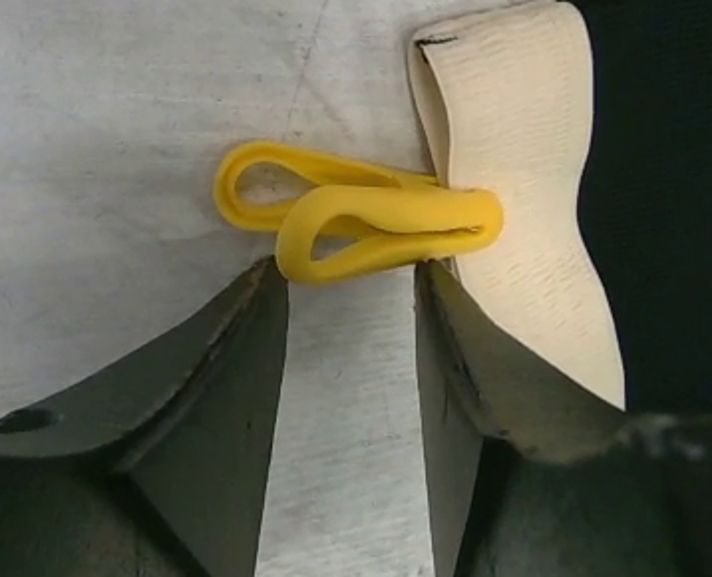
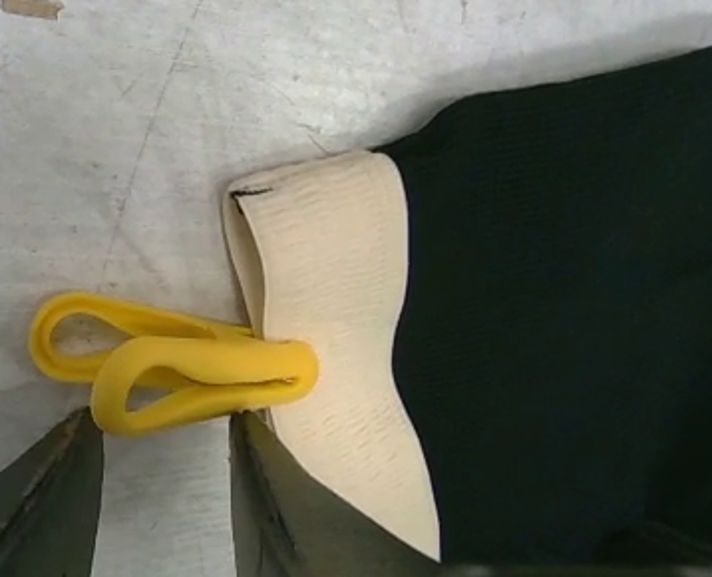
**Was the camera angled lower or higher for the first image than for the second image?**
lower

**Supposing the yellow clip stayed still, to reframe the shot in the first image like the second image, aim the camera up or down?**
up

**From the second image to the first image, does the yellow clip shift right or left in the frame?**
right

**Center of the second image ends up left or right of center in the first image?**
right

